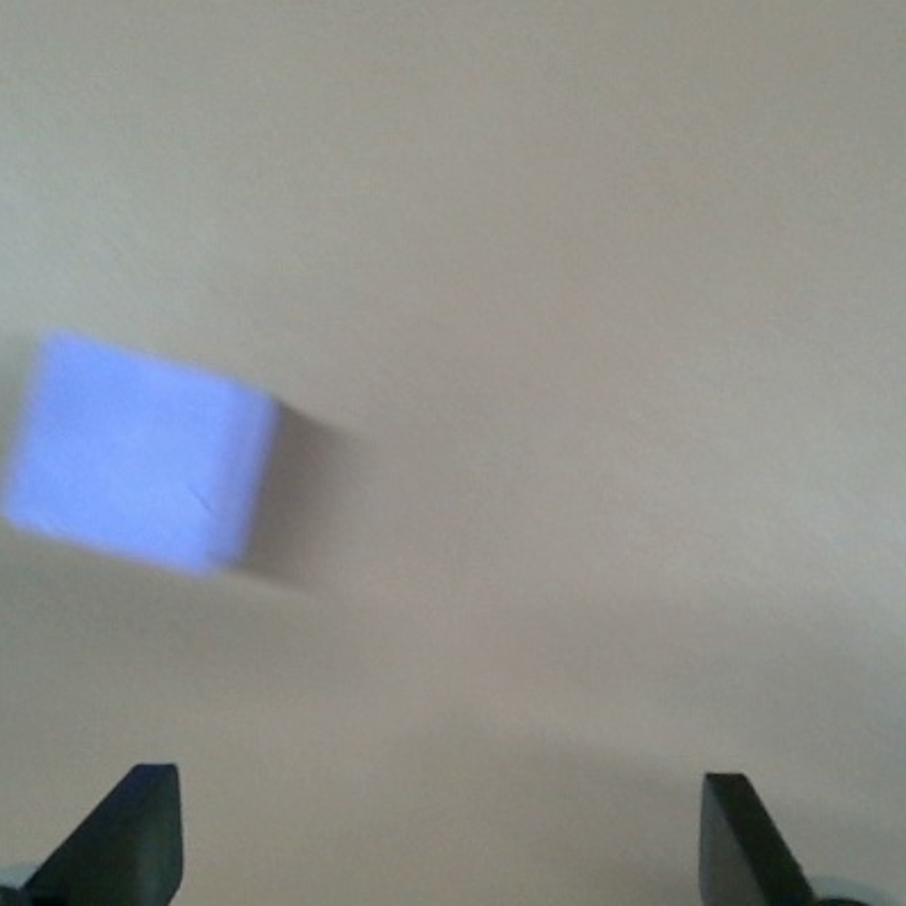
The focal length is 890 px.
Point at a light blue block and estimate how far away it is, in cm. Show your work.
Location: (138, 459)
Edge pixels: (113, 554), (166, 360)
Size in pixels = sqrt((166 - 113)**2 + (554 - 360)**2) = 201 px
Real size ~ 5.9 cm
Depth = focal length * real size / size in pixels = 890 * 5.9 / 201 = 26.1 cm
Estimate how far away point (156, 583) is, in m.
0.32
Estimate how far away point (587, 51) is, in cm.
32.5
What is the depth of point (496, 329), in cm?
32.5
